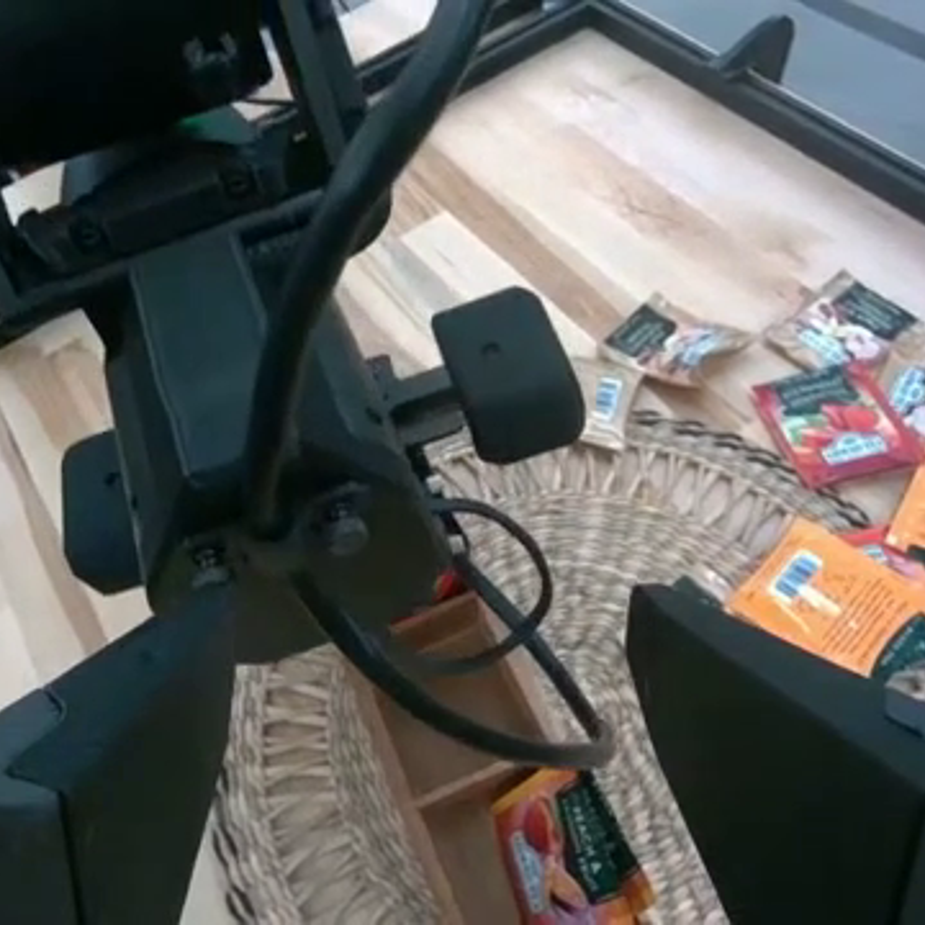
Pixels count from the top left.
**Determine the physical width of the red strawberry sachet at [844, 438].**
68 mm

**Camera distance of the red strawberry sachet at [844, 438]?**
463 mm

